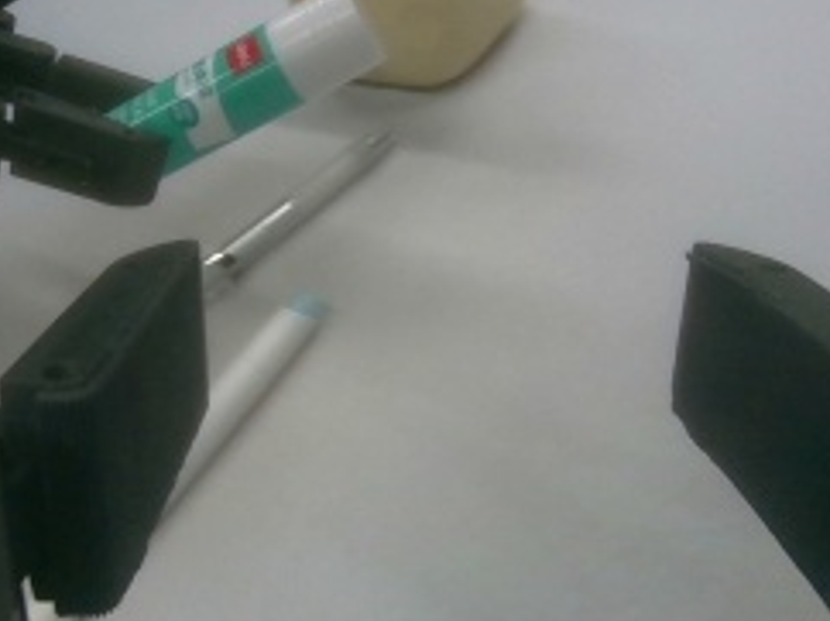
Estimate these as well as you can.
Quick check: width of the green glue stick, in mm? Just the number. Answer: 25
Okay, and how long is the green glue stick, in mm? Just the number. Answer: 66
